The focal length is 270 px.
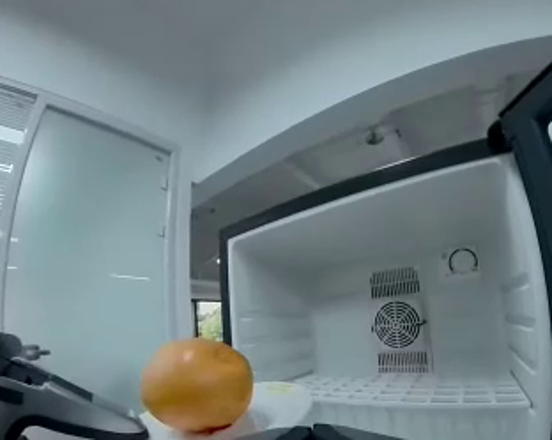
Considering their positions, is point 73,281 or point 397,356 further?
point 73,281

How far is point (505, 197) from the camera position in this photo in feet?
0.71

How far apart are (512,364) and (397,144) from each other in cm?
281.7

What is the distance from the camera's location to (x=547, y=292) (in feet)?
0.45

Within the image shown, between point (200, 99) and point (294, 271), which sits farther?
point (200, 99)

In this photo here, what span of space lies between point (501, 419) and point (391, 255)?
1.061 feet

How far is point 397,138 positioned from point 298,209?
271.1 centimetres

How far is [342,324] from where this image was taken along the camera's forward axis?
0.47 m

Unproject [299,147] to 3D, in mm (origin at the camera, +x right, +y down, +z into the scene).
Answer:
(145, -464, 1741)

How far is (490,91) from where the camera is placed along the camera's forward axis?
1777 millimetres

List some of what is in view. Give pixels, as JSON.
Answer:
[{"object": "wire shelf", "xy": [425, 389]}]

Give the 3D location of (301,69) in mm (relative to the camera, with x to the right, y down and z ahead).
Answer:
(143, -1002, 1752)

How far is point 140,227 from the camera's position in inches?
66.51

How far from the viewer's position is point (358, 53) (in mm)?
1477

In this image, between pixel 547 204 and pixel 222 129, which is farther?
pixel 222 129

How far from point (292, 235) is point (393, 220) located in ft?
0.47

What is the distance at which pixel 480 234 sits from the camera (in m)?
0.35

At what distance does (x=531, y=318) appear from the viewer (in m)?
0.16
